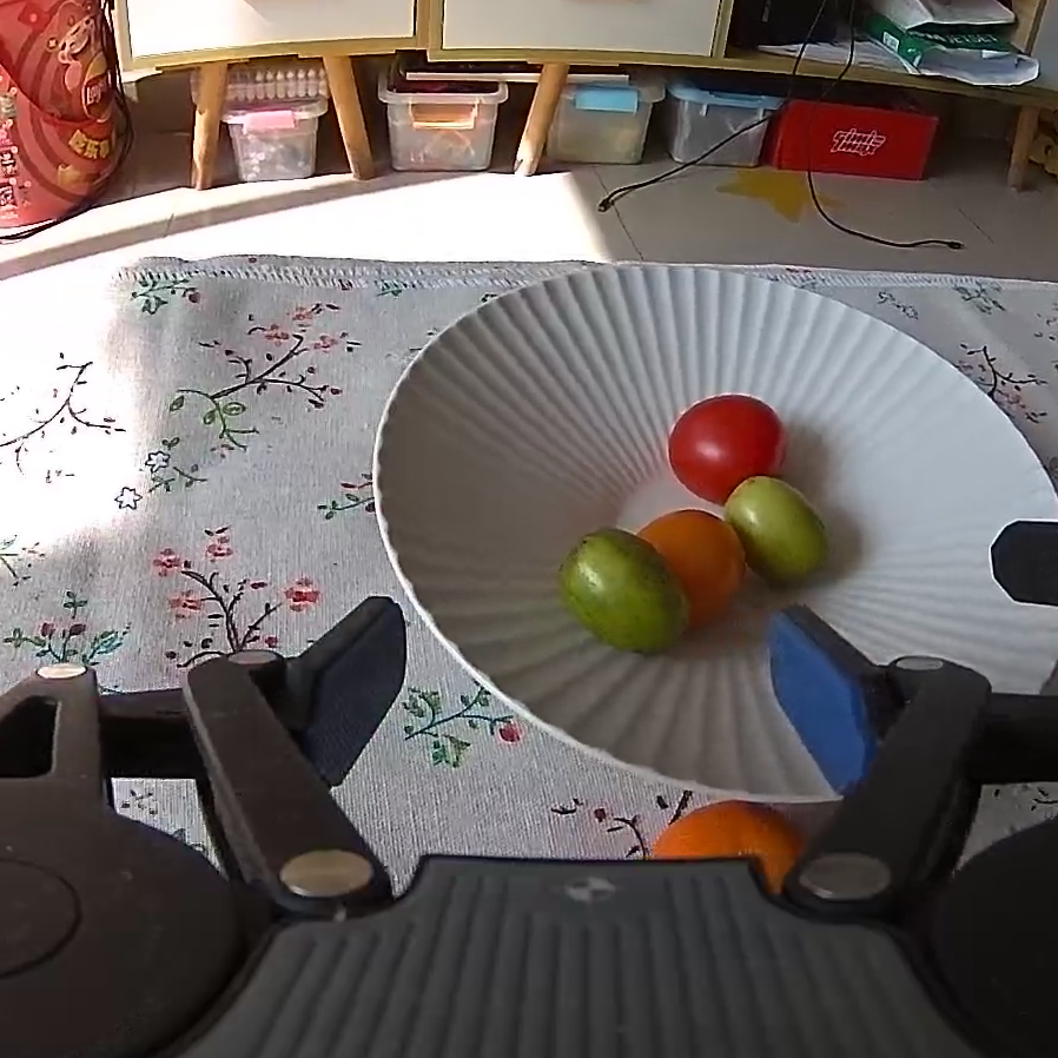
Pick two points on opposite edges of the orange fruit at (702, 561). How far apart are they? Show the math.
Physical span ≈ 3.1 cm
Edge pixels: (674, 512), (729, 606)
Apparent span = √((729 - 674)² + (606 - 512)²) = 109 px
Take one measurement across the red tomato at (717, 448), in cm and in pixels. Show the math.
Physical span ≈ 3.8 cm
Edge pixels: (673, 473), (776, 416)
Apparent span = √((776 - 673)² + (473 - 416)²) = 118 px
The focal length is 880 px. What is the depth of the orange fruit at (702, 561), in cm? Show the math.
Depth = focal length · physical span / apparent span = 880 · 3.1 / 109 = 25.0 cm
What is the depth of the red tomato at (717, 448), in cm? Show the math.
Depth = focal length · physical span / apparent span = 880 · 3.8 / 118 = 28.3 cm
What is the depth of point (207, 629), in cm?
23.2
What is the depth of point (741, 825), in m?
0.177
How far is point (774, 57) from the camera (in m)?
1.140
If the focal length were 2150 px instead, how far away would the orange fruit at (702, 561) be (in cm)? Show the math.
Depth = focal length · physical span / apparent span = 2150 · 3.1 / 109 = 61.1 cm
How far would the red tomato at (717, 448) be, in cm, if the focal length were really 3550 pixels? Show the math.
Depth = focal length · physical span / apparent span = 3550 · 3.8 / 118 = 114.3 cm
